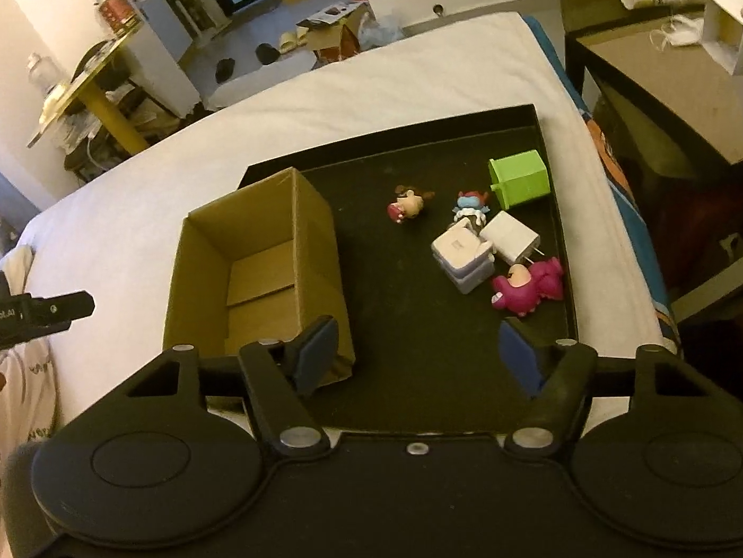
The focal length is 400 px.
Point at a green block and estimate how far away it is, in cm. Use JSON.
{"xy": [521, 177], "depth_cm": 35.9}
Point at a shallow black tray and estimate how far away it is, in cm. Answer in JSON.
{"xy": [422, 355], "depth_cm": 33.8}
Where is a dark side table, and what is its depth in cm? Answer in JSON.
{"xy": [672, 89], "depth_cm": 44.3}
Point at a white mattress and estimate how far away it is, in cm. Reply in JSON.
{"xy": [158, 196], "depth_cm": 65.1}
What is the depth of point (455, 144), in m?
0.476
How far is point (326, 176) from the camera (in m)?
0.517
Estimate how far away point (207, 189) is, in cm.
60.1
